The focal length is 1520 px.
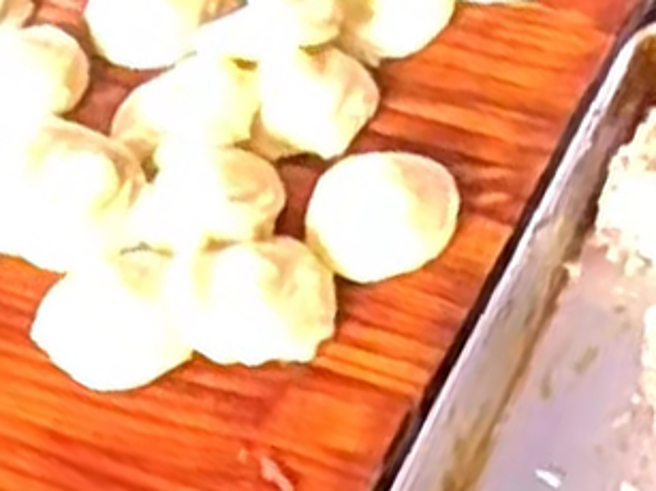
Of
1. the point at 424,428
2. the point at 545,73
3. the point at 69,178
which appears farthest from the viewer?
the point at 545,73

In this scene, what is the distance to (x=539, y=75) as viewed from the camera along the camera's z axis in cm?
91.3

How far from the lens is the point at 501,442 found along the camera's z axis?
0.771m

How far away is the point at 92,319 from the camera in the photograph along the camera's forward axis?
793mm

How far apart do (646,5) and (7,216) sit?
0.405 metres

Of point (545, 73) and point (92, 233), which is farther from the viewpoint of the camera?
point (545, 73)

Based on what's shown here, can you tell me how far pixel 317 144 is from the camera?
0.871 metres

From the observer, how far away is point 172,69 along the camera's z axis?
35.36 inches

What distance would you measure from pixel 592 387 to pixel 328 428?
146 mm

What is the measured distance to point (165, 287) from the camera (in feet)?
2.575

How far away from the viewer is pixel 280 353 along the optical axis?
0.773 metres

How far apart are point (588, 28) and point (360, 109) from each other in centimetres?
15.7

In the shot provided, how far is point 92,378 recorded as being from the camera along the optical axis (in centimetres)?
77.8

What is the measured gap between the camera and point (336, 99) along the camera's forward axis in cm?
88.7

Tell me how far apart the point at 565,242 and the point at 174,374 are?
0.229 m

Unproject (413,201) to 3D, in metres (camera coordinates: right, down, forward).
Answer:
(0.045, -0.023, 0.800)

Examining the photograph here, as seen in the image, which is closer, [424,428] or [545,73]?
[424,428]

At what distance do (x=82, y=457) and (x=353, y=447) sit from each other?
0.427 feet

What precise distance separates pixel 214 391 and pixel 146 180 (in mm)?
145

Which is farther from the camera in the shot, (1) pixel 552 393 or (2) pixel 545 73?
(2) pixel 545 73

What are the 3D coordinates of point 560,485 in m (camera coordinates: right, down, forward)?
(0.116, 0.120, 0.750)

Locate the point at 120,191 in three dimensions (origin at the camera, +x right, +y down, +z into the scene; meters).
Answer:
(-0.110, -0.029, 0.837)

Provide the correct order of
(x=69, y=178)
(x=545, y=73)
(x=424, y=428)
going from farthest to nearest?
(x=545, y=73) → (x=69, y=178) → (x=424, y=428)
